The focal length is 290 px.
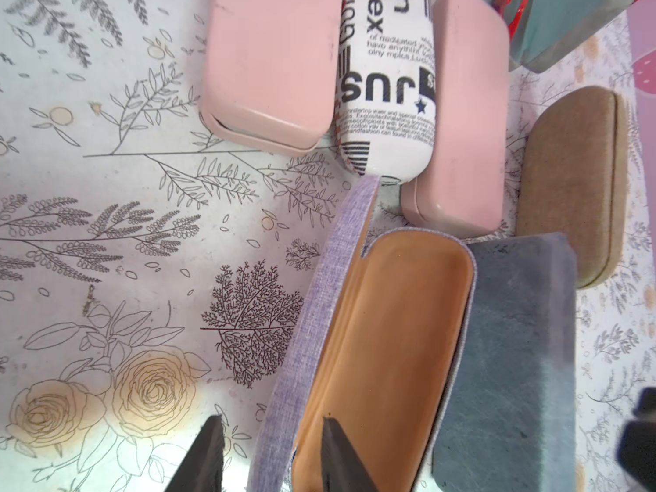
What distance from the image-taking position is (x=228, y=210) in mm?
156

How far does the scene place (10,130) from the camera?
10.8 centimetres

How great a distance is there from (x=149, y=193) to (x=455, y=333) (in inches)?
6.26

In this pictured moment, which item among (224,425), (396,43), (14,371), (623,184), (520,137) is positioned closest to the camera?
(14,371)

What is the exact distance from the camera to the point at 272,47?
0.145 metres

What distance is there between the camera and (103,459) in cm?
11.3

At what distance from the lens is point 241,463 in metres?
0.146

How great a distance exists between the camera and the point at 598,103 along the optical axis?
0.895 feet

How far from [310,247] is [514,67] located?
253 mm

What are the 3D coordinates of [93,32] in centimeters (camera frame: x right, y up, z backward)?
(-11.2, 9.6, -12.9)

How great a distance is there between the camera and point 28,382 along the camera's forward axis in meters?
0.102

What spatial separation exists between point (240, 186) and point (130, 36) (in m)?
0.086

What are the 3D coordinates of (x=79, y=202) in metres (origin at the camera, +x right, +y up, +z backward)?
(-0.113, 0.019, -0.119)

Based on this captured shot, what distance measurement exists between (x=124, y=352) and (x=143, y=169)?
83 millimetres

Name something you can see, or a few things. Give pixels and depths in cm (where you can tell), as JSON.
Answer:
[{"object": "open glasses case", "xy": [385, 330]}, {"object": "white printed case", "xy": [389, 88], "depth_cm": 18.0}, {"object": "tan case", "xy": [571, 184], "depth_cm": 26.6}]

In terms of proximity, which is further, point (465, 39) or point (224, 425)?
point (465, 39)

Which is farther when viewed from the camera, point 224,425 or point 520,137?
point 520,137

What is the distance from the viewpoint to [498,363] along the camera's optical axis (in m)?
0.189
